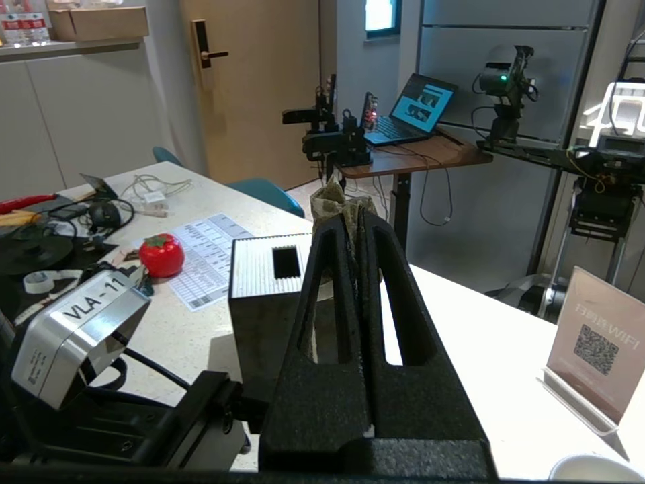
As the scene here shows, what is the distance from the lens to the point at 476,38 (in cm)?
160.7

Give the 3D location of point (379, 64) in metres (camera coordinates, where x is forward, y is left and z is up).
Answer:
(3.552, -0.463, 1.468)

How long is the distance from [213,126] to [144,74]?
496mm

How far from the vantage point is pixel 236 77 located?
99.52 inches

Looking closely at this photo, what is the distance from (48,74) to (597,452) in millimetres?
2228

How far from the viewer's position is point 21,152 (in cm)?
183.3

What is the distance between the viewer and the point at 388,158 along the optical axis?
4.683ft

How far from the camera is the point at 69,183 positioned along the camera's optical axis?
79.06 inches

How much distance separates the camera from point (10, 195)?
184.7 centimetres

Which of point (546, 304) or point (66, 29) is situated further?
point (66, 29)

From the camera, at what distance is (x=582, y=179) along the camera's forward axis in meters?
1.218

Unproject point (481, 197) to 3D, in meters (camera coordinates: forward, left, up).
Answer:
(1.683, -0.618, 0.171)

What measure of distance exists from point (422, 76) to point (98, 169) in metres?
1.580

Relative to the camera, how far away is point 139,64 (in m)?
2.099

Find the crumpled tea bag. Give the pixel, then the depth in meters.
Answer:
[332,201], 0.136 meters

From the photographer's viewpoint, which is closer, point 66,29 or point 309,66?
point 66,29

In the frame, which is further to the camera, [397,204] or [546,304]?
[397,204]

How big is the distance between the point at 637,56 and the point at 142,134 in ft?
6.837
